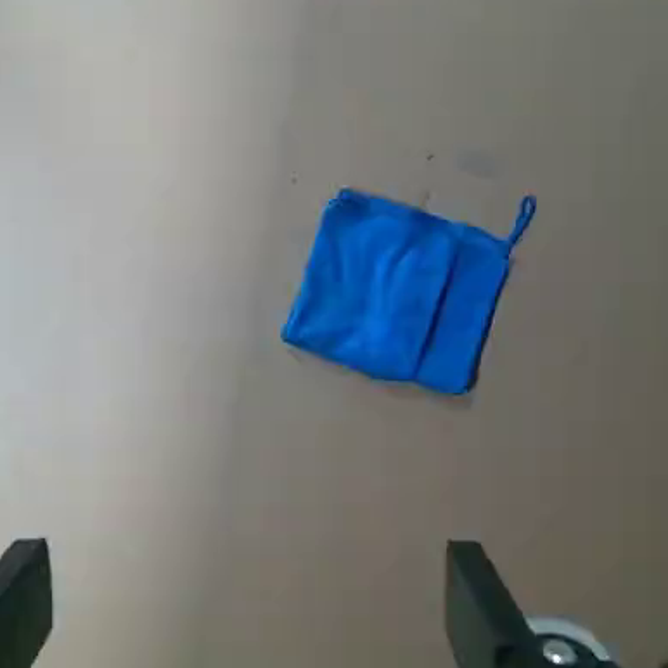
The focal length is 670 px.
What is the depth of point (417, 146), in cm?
59.1
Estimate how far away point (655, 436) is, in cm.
60.4
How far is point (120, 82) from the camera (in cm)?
59.6
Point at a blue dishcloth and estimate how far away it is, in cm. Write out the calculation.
Location: (404, 282)
Edge pixels: (316, 238), (496, 302)
Size in the image = √((496 − 316)² + (302 − 238)²) = 191 px
Actual size ≈ 16.9 cm
Distance from the camera = focal length × actual size / size in the image = 670 × 16.9 / 191 = 59.3 cm
